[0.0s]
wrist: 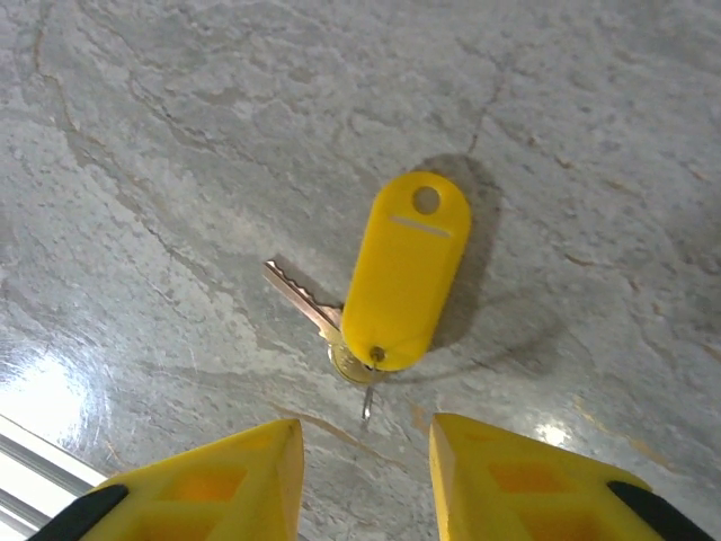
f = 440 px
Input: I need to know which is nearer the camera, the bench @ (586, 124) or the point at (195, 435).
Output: The bench @ (586, 124).
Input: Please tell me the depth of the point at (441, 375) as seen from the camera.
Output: 4.3 inches.
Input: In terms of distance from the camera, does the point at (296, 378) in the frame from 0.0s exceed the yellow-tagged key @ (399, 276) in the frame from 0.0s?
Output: Yes.
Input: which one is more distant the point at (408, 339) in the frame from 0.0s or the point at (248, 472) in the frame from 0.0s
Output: The point at (408, 339) in the frame from 0.0s.
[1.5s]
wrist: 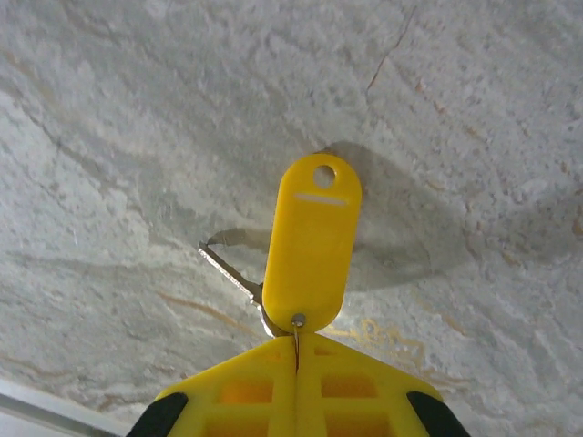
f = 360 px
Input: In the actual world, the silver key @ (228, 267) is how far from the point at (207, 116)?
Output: 1.7 inches.
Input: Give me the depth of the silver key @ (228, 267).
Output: 4.2 inches.
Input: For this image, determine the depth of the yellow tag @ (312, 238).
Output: 3.6 inches.
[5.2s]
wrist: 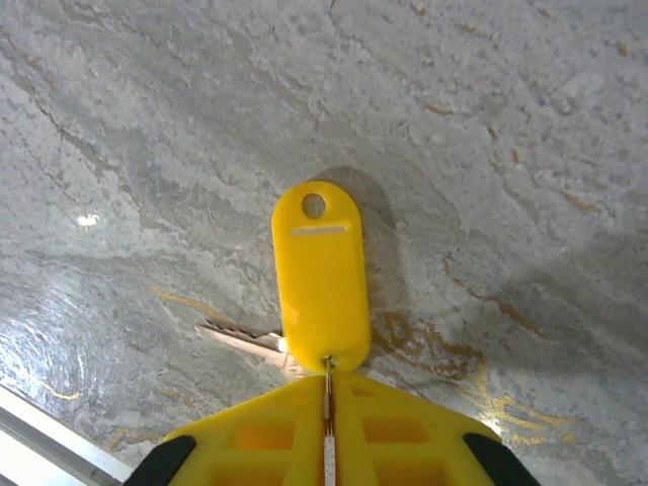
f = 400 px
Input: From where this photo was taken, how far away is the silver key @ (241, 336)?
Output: 4.3 inches.
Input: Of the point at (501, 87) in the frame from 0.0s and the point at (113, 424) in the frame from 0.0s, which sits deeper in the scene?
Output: The point at (113, 424) in the frame from 0.0s.
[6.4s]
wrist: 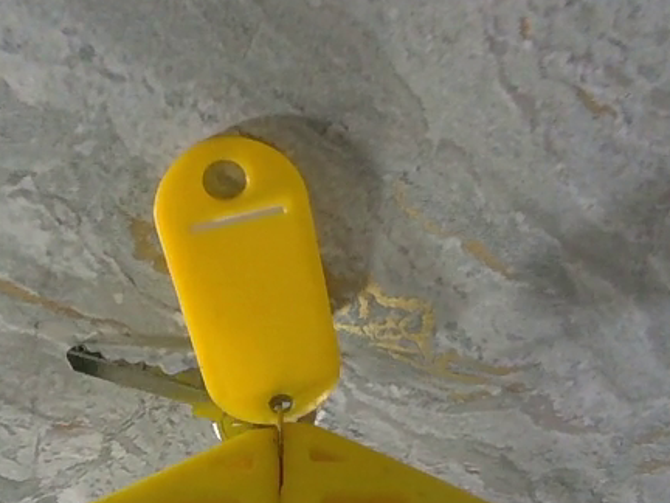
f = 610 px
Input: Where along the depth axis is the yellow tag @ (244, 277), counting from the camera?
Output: 3.4 inches.
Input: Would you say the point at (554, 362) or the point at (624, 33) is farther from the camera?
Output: The point at (554, 362).
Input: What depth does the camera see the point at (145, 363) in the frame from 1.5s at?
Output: 4.9 inches.
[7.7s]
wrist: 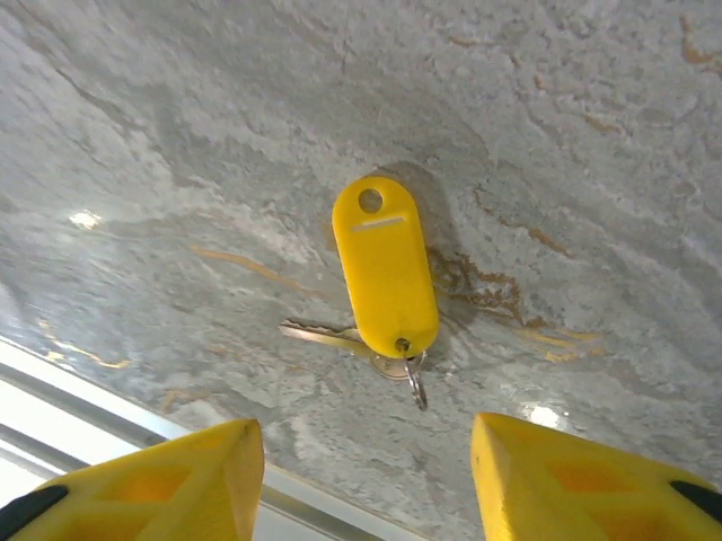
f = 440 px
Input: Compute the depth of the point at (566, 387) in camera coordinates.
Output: 4.5 inches.
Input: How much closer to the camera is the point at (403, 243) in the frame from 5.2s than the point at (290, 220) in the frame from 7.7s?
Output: 1.0 inches.
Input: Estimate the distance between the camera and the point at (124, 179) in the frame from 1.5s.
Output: 3.8 inches.
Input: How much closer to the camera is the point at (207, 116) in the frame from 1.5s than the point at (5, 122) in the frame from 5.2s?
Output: 1.0 inches.
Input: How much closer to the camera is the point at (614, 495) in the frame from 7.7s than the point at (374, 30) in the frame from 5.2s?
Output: 1.0 inches.
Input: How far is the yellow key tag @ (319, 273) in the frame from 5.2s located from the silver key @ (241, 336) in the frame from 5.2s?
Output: 1.3 inches.
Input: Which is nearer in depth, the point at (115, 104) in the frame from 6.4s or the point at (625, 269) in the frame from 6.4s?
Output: The point at (115, 104) in the frame from 6.4s.
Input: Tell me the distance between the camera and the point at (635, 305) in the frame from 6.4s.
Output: 4.4 inches.
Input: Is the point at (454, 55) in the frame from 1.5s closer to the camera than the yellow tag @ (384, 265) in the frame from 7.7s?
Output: Yes.
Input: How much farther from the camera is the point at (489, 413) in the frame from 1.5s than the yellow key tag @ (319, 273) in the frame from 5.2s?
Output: 1.6 inches.
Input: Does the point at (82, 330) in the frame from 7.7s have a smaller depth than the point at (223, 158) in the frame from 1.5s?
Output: No.
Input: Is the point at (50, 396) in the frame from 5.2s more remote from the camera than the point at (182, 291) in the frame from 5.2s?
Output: Yes.
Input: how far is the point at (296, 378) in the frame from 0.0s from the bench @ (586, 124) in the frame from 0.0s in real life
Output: 3.6 inches.
